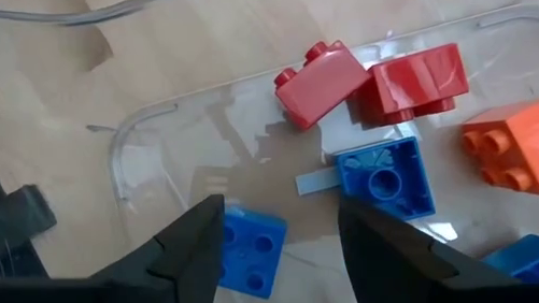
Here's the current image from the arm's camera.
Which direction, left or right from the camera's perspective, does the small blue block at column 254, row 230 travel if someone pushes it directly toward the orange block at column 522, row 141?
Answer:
right
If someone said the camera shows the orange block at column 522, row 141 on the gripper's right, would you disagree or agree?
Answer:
agree
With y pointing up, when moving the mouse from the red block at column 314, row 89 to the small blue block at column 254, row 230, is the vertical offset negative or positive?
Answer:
negative
